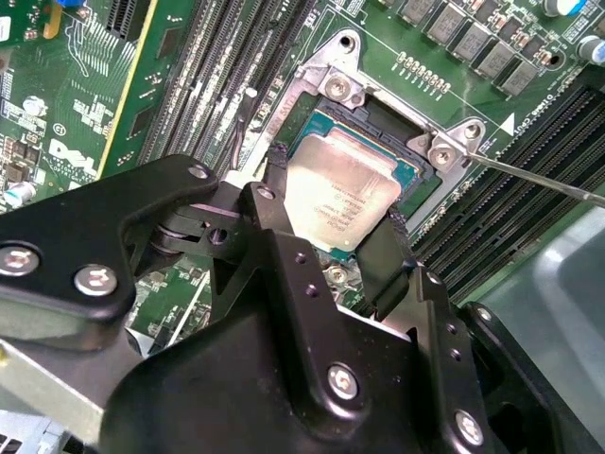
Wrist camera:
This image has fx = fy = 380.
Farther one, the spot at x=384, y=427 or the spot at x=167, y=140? spot at x=167, y=140
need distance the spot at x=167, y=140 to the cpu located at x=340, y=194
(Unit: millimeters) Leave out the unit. 71
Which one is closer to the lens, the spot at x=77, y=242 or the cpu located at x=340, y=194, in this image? spot at x=77, y=242
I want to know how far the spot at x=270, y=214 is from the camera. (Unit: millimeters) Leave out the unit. 101
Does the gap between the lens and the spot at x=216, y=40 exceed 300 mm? no
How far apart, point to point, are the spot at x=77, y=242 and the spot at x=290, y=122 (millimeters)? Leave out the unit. 94
